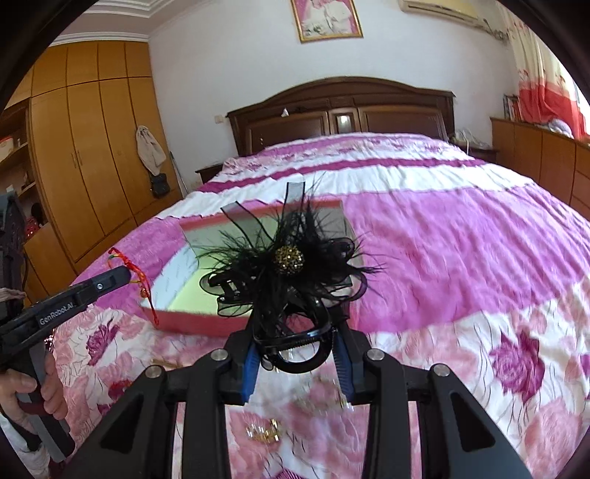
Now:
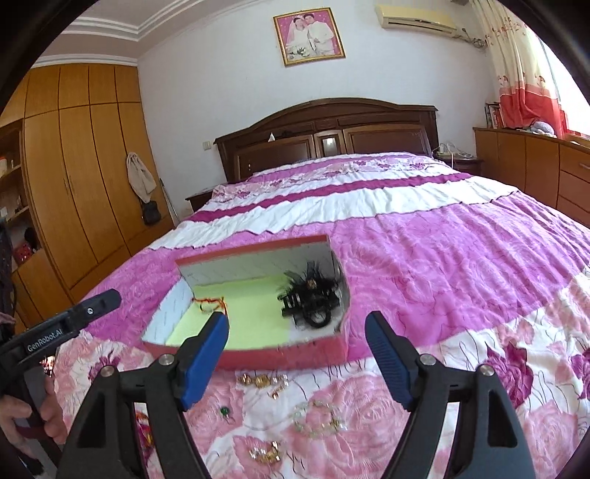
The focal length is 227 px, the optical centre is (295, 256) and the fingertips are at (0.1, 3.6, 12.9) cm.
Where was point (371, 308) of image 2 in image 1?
[384, 280]
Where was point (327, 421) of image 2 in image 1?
[332, 399]
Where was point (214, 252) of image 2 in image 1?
[222, 220]
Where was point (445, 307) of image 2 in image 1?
[460, 286]
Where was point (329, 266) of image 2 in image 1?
[341, 236]
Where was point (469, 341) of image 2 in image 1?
[484, 323]
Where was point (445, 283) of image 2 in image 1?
[460, 261]
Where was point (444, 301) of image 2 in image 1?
[459, 279]
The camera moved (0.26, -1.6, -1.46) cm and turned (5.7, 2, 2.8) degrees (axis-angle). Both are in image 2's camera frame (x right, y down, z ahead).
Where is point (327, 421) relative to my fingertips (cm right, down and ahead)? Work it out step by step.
In image 1: (332, 399)
Lens distortion: too large to triangulate
Estimated depth ≈ 16.1 cm
Right of the camera ≈ 2.8 cm
Down from the camera ≈ 14.7 cm
From the fingertips = (right, down, depth) - fingertips = (2.8, 14.7, 16.1) - (0.1, 3.6, 12.9) = (2.7, 11.1, 3.2) cm
Between the fingers? no
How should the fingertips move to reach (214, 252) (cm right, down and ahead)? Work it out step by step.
In image 1: (222, 220)
Lens distortion: small
With the camera's turn undone = (222, 220) rotated by (-5.7, -2, -2.8) degrees = (213, 246)
Shift in y = 246 - 252 = -6 px, too small to triangulate
Estimated depth ≈ 34.3 cm
Right of the camera ≈ -12.9 cm
Down from the camera ≈ -0.5 cm
From the fingertips = (right, down, depth) - fingertips = (-12.9, -0.5, 34.3) - (0.1, 3.6, 12.9) = (-13.0, -4.1, 21.4) cm
Between the fingers? no
